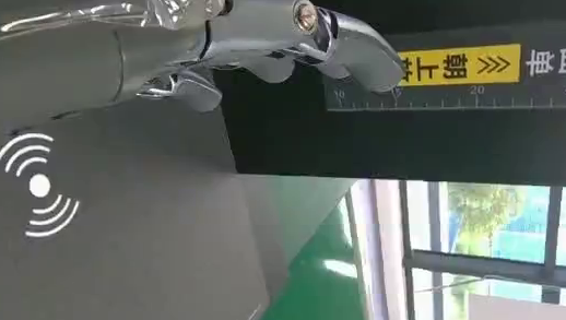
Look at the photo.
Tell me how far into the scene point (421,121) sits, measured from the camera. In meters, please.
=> 0.285 m from the camera.
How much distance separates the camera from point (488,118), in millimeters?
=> Somewhere near 265 mm.
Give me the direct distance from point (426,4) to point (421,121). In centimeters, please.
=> It comes to 6.7 cm.
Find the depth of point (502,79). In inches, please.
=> Somewhere near 10.0 in.
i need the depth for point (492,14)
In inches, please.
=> 9.7 in or so.
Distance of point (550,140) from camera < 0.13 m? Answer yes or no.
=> No
